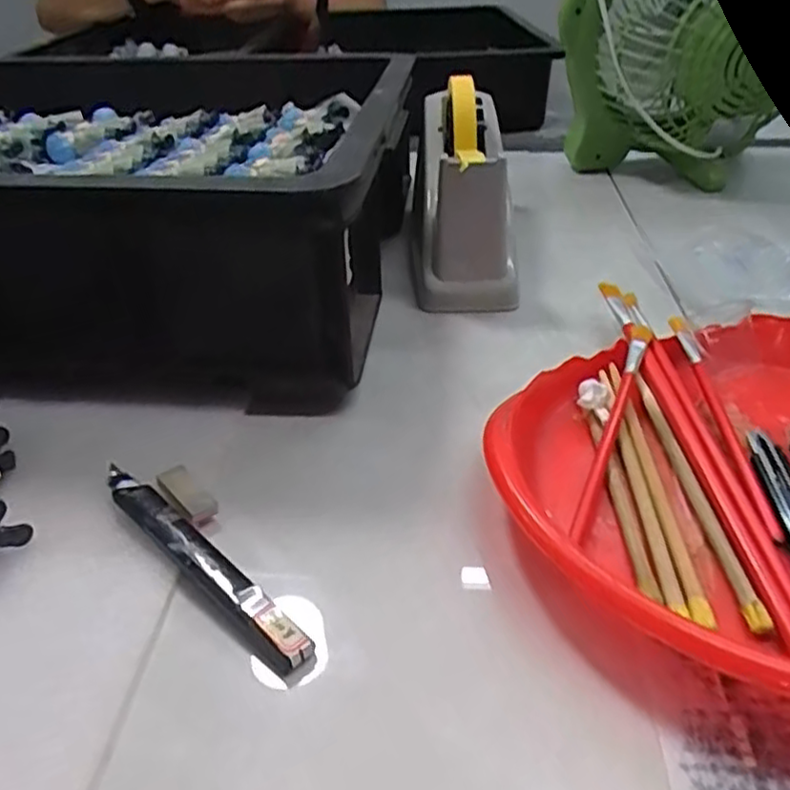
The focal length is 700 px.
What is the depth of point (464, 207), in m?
0.470
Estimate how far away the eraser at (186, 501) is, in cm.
31.8
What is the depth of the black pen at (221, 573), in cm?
28.8
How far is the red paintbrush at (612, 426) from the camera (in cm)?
34.4
